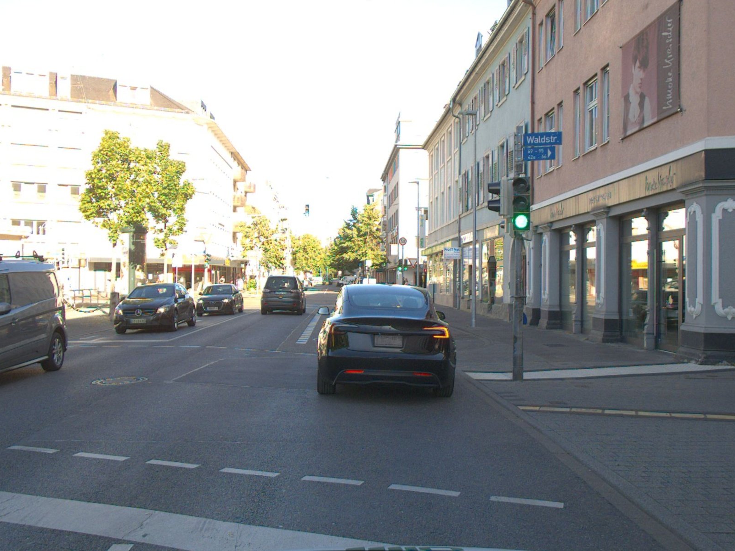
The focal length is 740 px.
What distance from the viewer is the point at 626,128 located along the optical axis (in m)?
17.4

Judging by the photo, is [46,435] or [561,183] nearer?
[46,435]

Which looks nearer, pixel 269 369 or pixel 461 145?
pixel 269 369

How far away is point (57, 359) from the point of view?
12.5 metres

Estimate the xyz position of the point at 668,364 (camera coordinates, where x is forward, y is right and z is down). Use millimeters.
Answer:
(13433, 5432, 1539)

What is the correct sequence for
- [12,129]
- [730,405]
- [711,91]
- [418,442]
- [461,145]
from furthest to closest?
[12,129]
[461,145]
[711,91]
[730,405]
[418,442]

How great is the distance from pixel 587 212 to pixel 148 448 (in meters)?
15.9

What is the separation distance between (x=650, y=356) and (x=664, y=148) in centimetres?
415

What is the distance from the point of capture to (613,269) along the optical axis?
61.2 ft

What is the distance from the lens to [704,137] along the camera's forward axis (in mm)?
13833

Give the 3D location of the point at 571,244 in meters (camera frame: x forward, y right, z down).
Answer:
(22.59, 6.20, -0.89)

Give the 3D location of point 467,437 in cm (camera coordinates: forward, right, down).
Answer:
(726, 98, 151)

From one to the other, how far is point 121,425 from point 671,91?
12.5 metres

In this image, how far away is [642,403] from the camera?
9359 millimetres

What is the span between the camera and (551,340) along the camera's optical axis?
19.3 metres

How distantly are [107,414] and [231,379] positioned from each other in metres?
3.03

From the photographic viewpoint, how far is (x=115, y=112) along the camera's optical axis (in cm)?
6798

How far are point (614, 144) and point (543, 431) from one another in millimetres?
12204

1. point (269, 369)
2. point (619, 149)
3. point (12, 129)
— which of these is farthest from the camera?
point (12, 129)

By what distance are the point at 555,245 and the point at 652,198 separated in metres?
7.53

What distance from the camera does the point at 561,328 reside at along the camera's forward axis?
22540mm

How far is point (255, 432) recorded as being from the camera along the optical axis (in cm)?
748

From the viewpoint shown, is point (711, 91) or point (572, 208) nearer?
point (711, 91)
